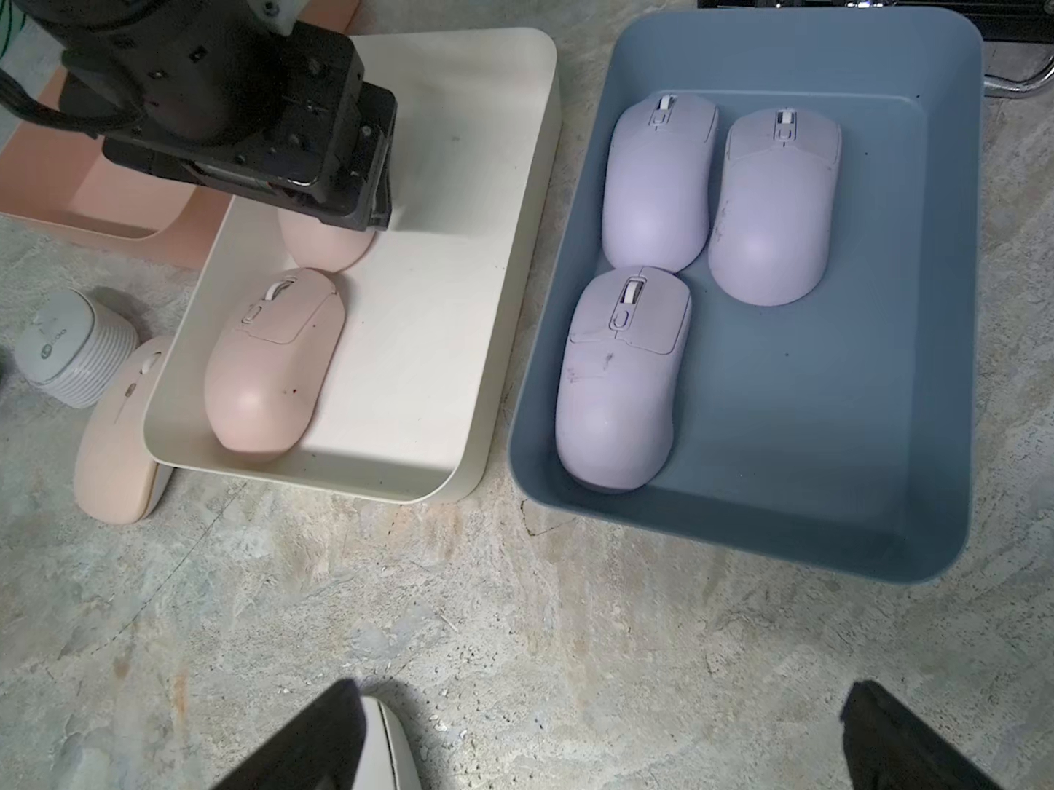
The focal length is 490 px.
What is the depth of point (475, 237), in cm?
31.0
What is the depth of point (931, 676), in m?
0.207
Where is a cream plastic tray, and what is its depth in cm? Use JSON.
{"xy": [398, 438], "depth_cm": 28.1}
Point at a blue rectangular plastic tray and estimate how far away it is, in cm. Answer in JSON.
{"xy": [820, 465], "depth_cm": 23.8}
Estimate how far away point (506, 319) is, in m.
0.266
